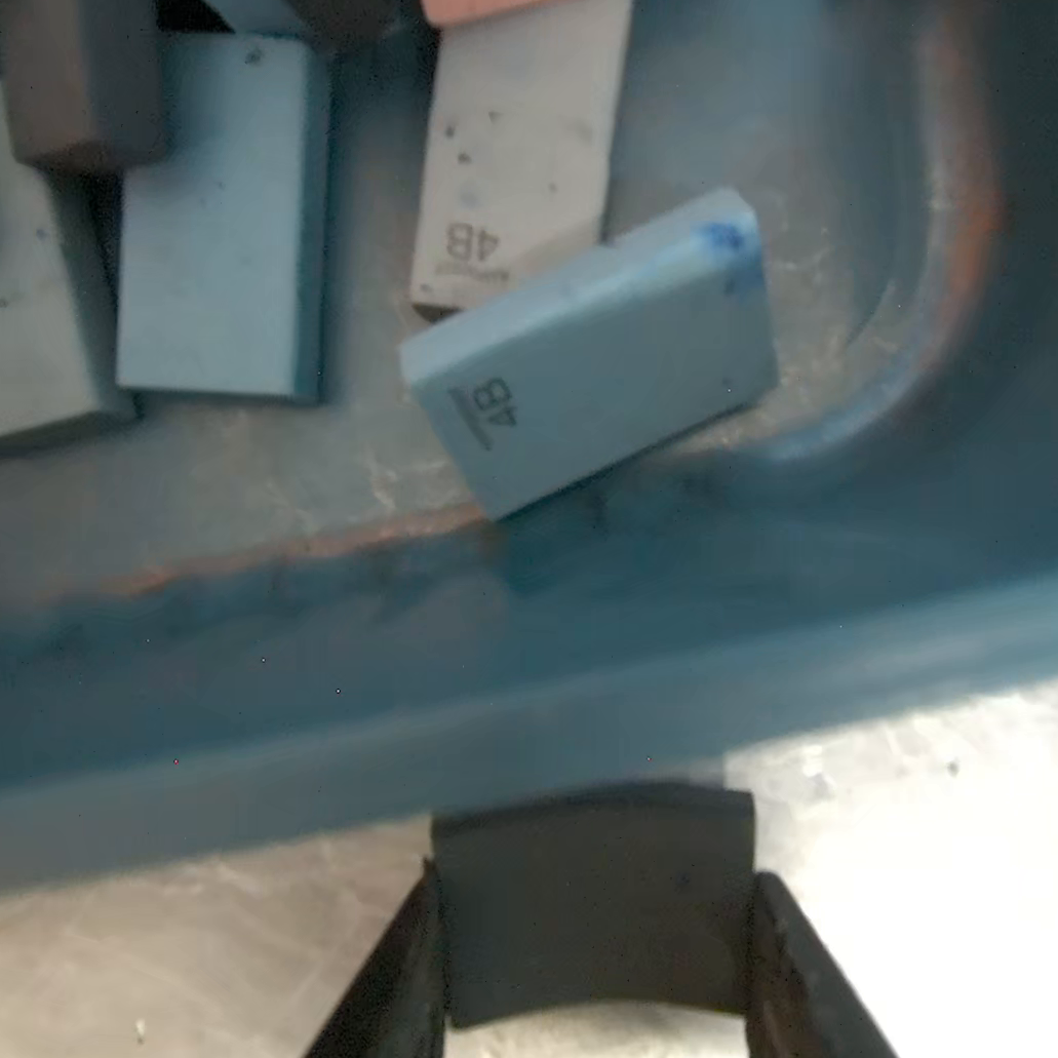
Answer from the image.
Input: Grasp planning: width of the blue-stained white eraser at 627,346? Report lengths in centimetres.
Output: 2.4
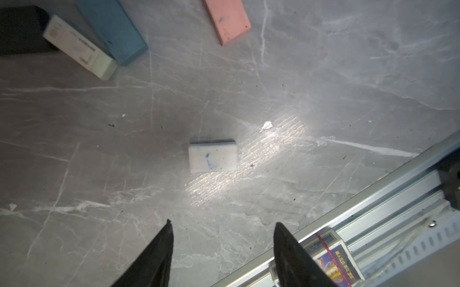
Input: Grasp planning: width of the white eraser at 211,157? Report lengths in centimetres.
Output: 2.5
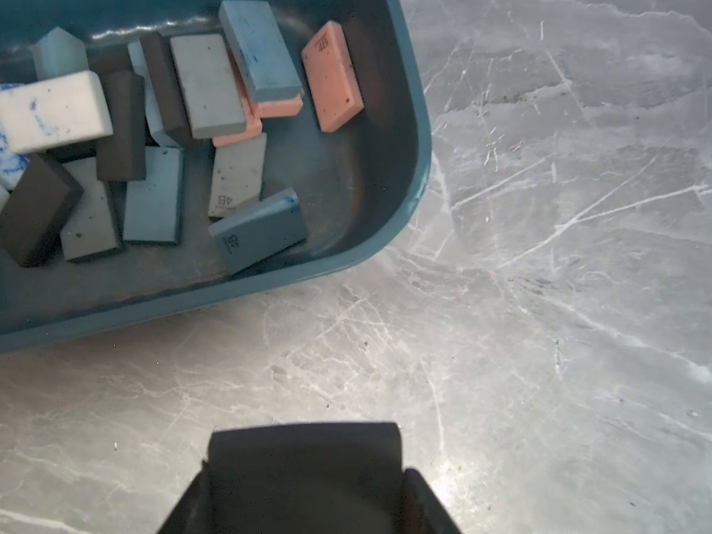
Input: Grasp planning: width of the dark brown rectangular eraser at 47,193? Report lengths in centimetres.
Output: 2.7
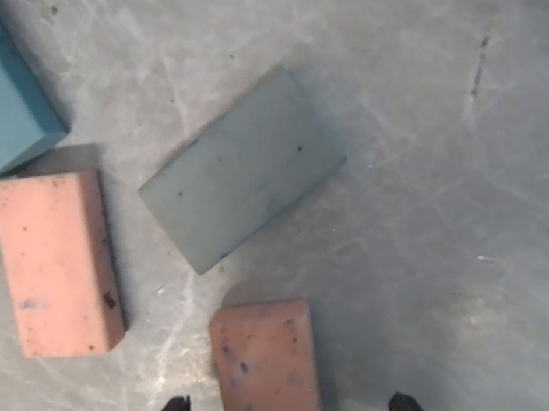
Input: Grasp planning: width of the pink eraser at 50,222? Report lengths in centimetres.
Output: 2.6
